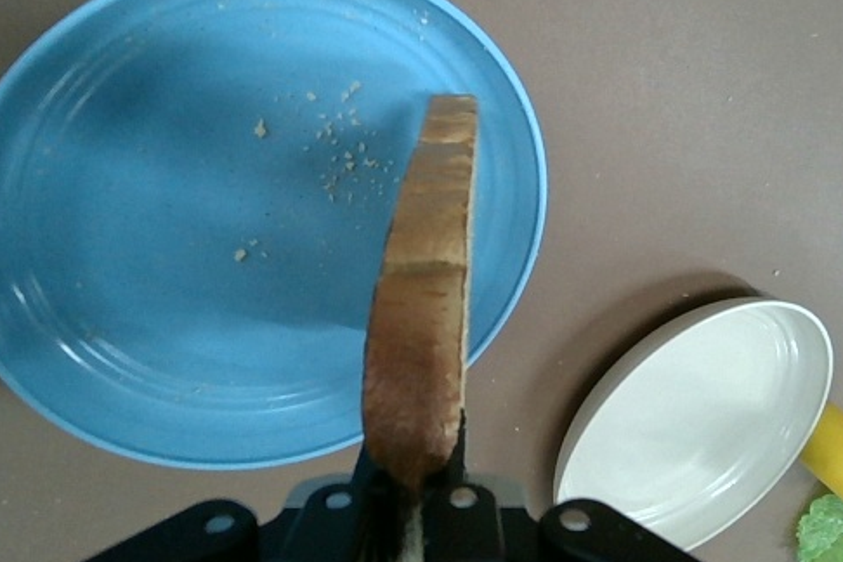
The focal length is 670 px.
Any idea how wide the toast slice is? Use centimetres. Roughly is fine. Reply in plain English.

Looks like 2 cm.

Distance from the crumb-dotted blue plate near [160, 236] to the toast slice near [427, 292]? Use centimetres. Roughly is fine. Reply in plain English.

Just about 15 cm.

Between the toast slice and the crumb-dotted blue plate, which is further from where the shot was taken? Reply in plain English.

That would be the crumb-dotted blue plate.

